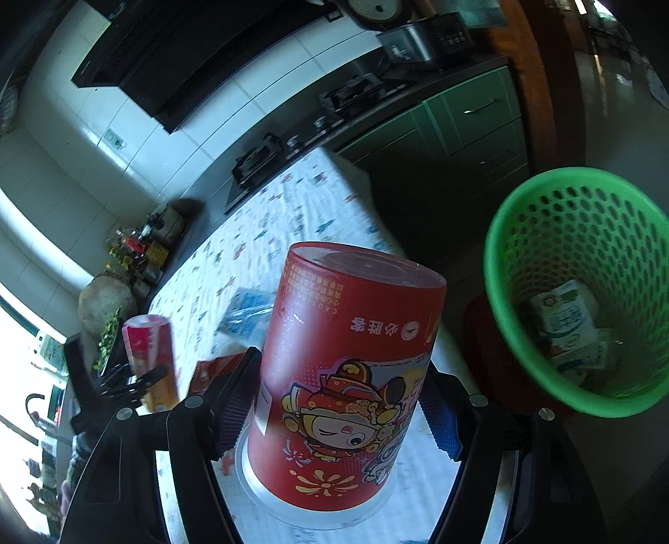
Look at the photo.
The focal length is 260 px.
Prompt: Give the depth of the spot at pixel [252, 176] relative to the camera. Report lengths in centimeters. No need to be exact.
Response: around 83 cm

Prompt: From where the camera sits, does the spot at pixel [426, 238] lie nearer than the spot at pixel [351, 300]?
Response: no

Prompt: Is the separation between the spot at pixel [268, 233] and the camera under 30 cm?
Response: no

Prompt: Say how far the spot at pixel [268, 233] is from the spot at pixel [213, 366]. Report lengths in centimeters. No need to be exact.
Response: around 25 cm

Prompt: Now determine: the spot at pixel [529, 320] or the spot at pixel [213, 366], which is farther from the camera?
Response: the spot at pixel [213, 366]

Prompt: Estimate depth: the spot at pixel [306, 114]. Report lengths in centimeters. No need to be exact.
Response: around 96 cm

